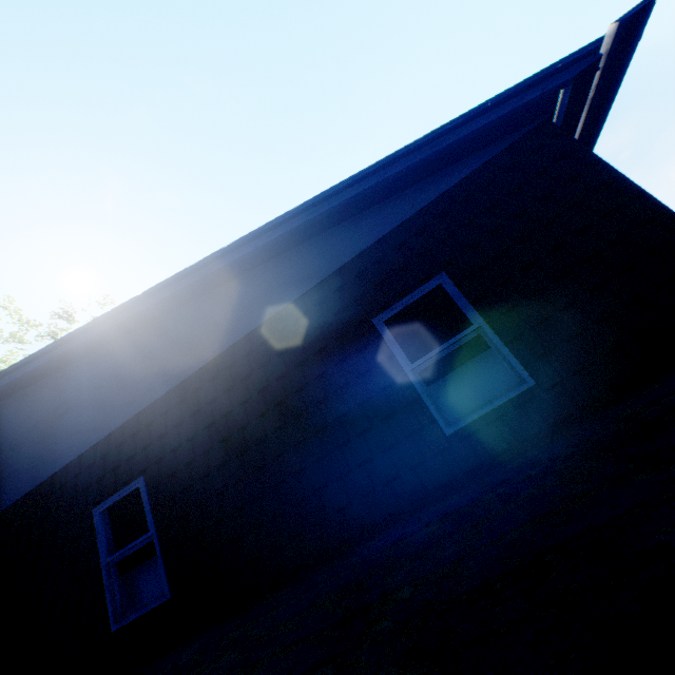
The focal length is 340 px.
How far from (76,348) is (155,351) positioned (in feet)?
4.25

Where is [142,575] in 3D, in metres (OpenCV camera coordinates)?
(-9.14, 11.18, 15.86)

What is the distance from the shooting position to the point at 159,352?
17.7 feet

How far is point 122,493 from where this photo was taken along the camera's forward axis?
16.1 ft

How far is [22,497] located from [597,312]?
8722 millimetres

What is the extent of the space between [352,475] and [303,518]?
78 cm

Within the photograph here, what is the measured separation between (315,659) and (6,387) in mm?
6937

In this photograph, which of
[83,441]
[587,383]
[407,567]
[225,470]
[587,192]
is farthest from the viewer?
[83,441]

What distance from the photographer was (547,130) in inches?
161

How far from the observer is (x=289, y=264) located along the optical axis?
495cm

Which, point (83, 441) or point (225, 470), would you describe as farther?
point (83, 441)

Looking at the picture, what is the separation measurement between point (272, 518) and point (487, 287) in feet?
12.1

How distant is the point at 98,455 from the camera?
530 cm

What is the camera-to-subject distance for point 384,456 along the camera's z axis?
376cm

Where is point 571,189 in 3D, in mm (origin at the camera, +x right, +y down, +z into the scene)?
(2630, -1668, 3799)

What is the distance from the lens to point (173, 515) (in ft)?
14.9

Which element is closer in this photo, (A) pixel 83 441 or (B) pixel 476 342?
(A) pixel 83 441

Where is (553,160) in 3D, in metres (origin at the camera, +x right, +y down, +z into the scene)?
(2.53, -2.07, 3.96)

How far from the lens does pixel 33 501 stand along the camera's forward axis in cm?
555

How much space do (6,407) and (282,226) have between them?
6584 mm

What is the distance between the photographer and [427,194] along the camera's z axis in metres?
4.43

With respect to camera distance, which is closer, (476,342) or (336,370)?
(336,370)

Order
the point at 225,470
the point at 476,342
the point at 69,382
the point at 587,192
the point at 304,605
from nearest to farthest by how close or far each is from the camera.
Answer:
1. the point at 304,605
2. the point at 587,192
3. the point at 225,470
4. the point at 69,382
5. the point at 476,342
